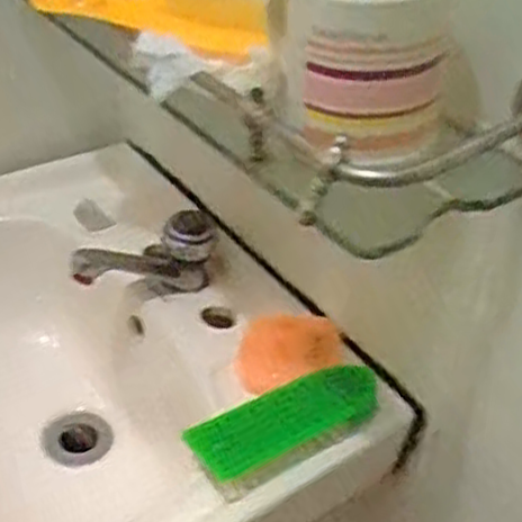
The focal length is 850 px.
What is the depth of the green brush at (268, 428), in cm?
57.4
